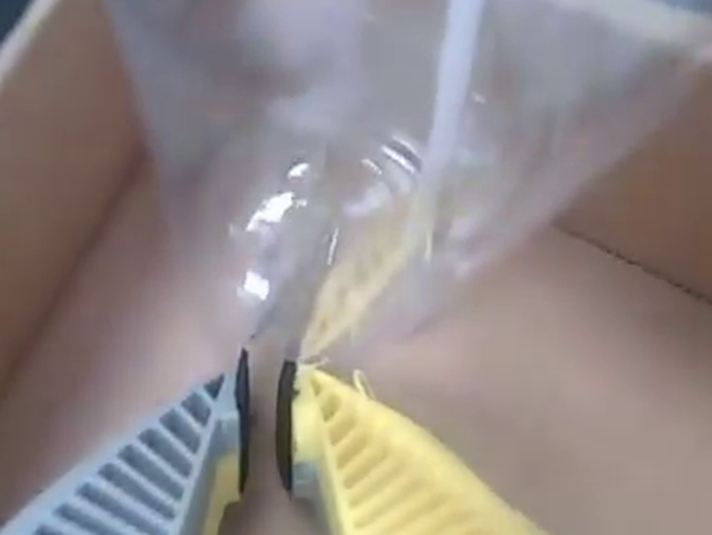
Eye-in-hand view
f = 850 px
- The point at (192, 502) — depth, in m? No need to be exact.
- Estimated at 0.10 m.
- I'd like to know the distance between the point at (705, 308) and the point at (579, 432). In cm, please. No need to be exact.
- Around 4 cm, point to point.
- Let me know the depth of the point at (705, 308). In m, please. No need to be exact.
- Roughly 0.18 m from the viewpoint.
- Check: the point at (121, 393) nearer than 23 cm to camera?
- Yes
